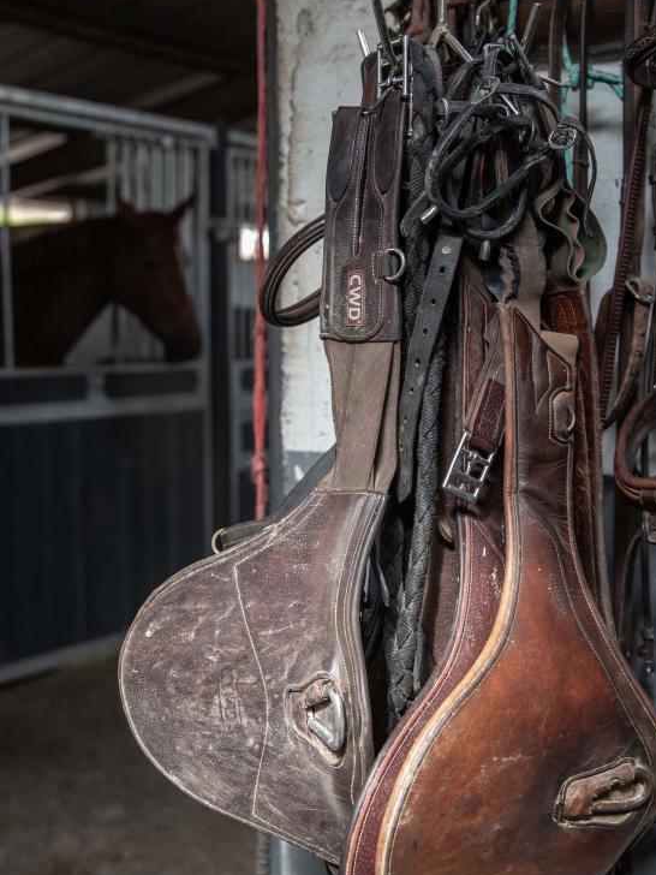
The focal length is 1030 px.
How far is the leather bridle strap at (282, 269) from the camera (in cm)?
110.5
